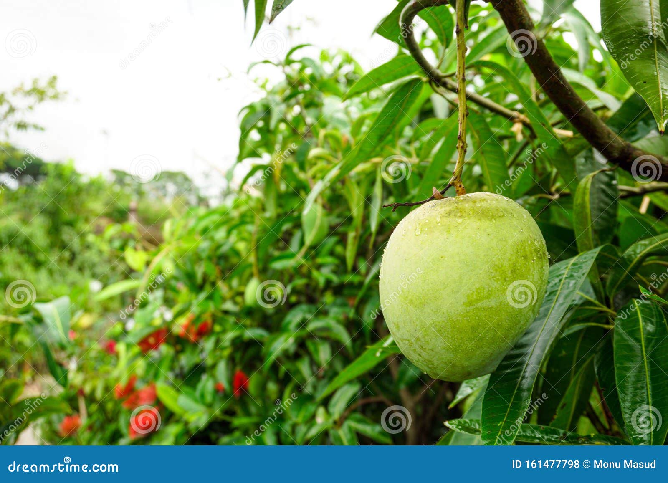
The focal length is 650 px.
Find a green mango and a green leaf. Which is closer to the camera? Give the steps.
Green mango: at (462, 283), depth ≈ 32.8 cm
Green leaf: at (531, 352), depth ≈ 37.2 cm
Comparison: 32.8 < 37.2
Closer to the camera: green mango
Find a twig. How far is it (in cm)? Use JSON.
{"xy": [418, 202], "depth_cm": 37.1}
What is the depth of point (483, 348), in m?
0.338
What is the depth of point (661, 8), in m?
0.363
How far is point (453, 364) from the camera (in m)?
0.345
